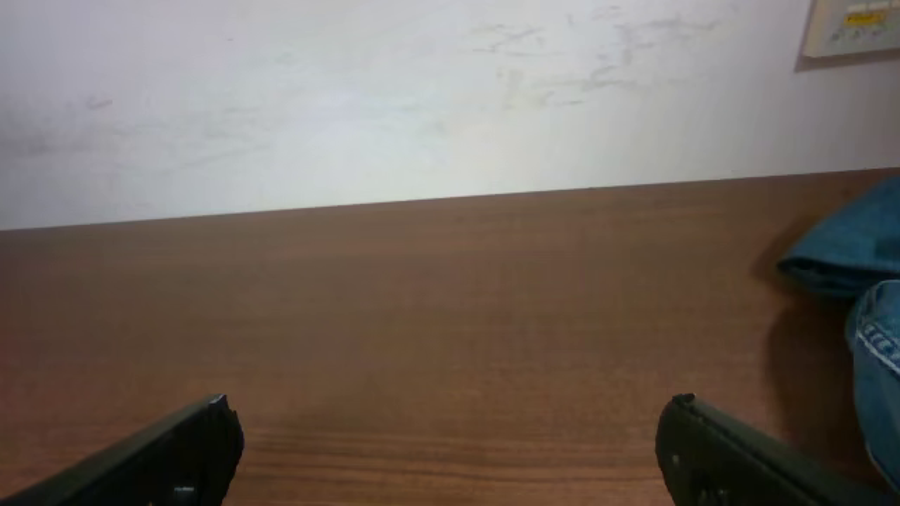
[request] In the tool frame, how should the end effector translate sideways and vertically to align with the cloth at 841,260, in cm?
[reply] 29.1 cm to the right / 7.4 cm down
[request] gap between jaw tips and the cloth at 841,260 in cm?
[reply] 37.8 cm
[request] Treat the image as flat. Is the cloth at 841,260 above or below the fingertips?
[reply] above
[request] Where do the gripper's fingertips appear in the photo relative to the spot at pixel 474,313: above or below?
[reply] below
